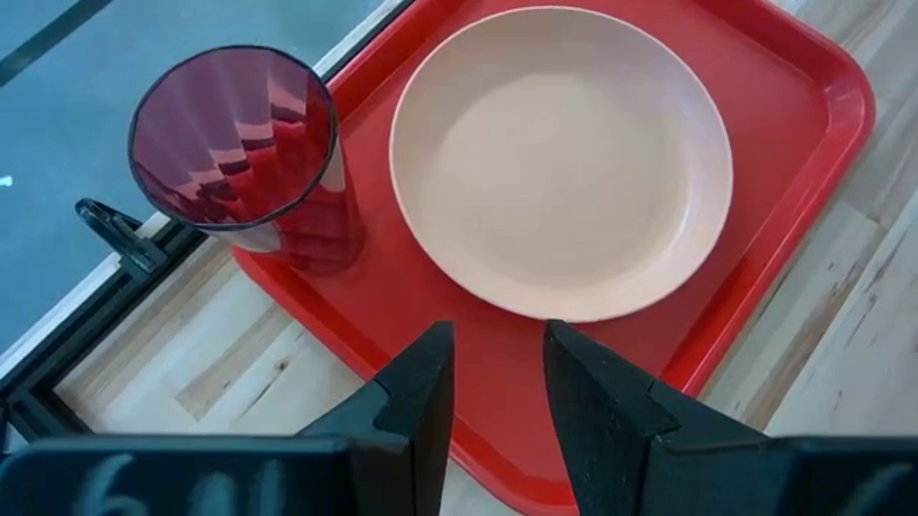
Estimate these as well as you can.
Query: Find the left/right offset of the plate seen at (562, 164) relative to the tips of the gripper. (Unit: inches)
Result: 2.7 right
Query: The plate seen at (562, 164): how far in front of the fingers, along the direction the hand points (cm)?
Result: 27.7
